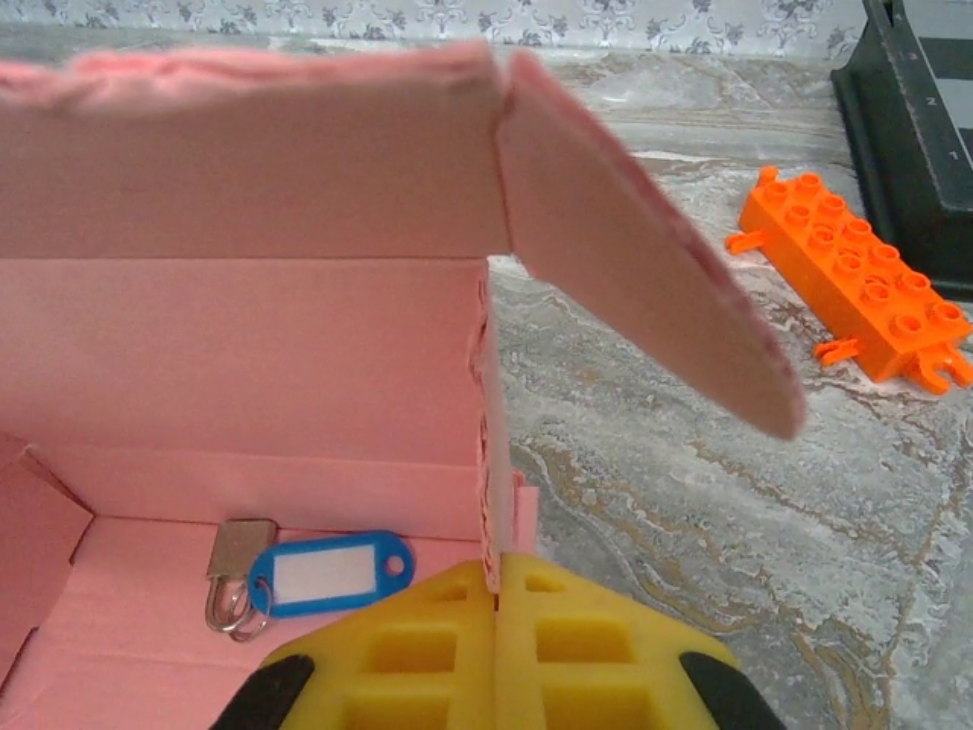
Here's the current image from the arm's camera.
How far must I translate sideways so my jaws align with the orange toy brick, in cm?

Right by 14.4 centimetres.

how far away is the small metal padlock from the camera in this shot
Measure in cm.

17.9 centimetres.

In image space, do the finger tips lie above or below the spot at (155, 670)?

Above.

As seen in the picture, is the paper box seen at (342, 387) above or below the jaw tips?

Above.

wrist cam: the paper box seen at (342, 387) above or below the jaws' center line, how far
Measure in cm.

Up by 1.8 centimetres.

